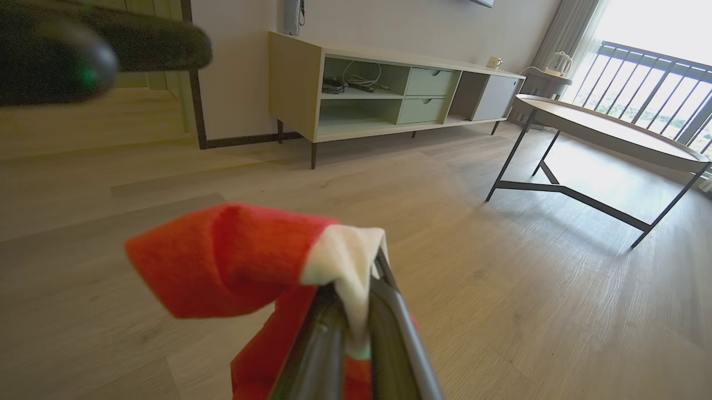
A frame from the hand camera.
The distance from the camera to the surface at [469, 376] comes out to 0.62 m.
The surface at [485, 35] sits 2.32 m from the camera.
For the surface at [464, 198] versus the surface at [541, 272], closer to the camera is the surface at [541, 272].
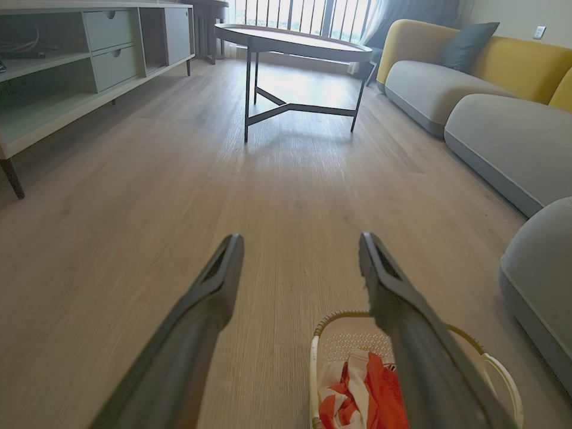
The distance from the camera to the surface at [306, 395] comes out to 0.53 m.
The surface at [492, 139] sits 1.30 m from the camera.
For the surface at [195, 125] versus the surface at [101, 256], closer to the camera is the surface at [101, 256].
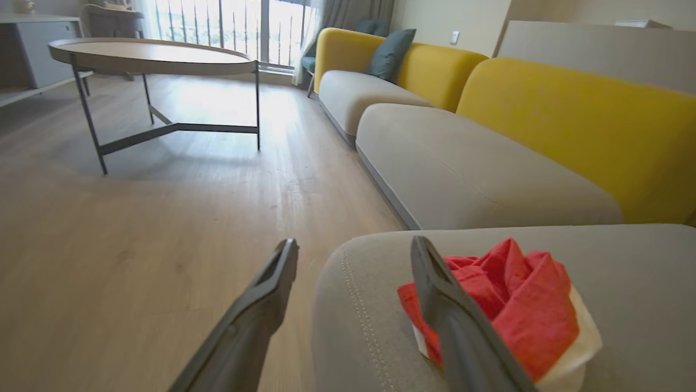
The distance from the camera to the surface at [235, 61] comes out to 1.24 m.
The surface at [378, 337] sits 0.31 m from the camera.
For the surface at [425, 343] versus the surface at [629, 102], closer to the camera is the surface at [425, 343].
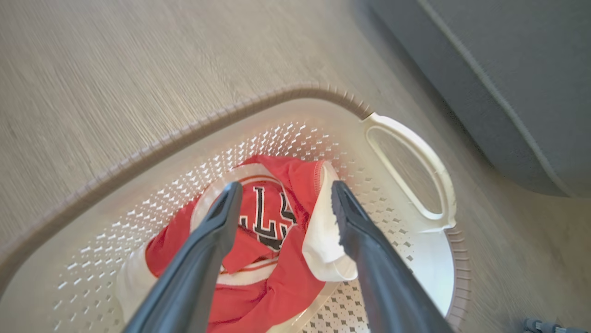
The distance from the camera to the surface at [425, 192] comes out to 0.38 m.
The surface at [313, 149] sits 0.24 m from the camera.
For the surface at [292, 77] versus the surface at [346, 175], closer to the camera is the surface at [346, 175].
